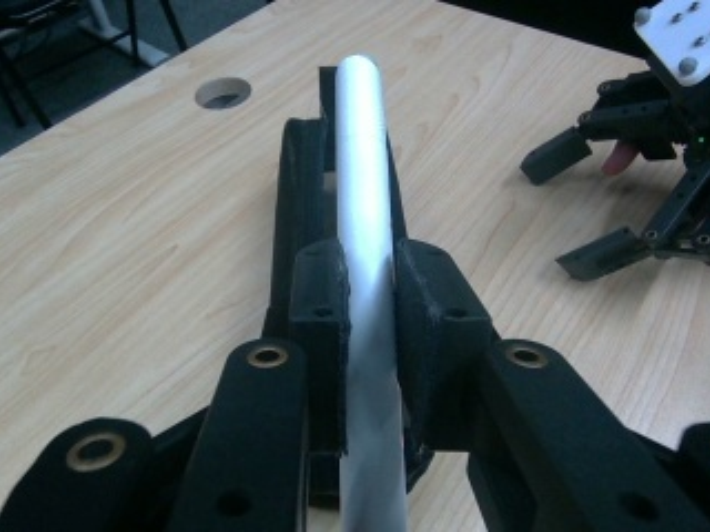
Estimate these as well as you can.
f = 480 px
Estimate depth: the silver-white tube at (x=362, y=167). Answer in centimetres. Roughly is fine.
The depth is 12 cm.
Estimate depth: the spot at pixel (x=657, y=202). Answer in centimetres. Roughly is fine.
The depth is 33 cm.
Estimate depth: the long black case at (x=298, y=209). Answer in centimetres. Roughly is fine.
The depth is 24 cm.
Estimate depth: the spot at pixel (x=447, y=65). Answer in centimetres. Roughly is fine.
The depth is 43 cm.
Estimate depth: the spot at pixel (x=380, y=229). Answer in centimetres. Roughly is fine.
The depth is 11 cm.
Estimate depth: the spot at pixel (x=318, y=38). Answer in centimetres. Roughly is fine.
The depth is 47 cm.
